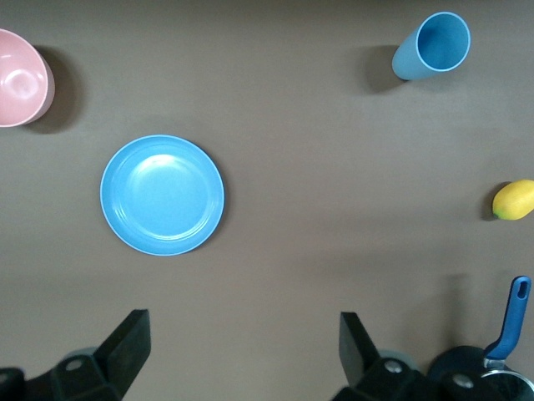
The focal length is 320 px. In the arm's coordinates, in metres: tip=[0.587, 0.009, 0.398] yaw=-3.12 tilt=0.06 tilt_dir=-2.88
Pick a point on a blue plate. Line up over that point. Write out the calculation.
Blue plate: at (163, 194)
Going straight down, the gripper lands at: (248, 213)
Offset right in the image ~ -0.140 m
Offset up in the image ~ 0.036 m
Image right, in the arm's axes = (cos(yaw), sin(yaw)) = (cos(-3.12), sin(-3.12)) = (-1.000, -0.022)
Image up, in the arm's axes = (-sin(yaw), cos(yaw)) = (0.022, -1.000)
Move = offset right * image right + offset up * image up = -0.140 * (-1.000, -0.022) + 0.036 * (0.022, -1.000) = (0.141, -0.033) m
Goal = tip + move = (0.587, 0.009) + (0.141, -0.033) = (0.728, -0.024) m
Distance to move = sqrt(0.141**2 + (-0.033)**2) = 0.145 m
Lined up already (within 0.02 m)? 0.145 >= 0.02, so no
